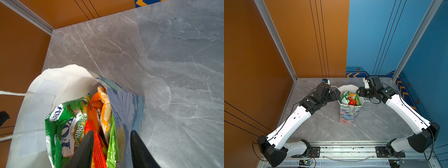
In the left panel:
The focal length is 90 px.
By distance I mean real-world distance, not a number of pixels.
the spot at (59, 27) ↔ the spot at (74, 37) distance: 219 mm.
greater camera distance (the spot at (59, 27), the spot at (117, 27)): The spot at (59, 27).
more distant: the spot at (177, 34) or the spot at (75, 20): The spot at (75, 20).
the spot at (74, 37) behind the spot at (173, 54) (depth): 238 mm.
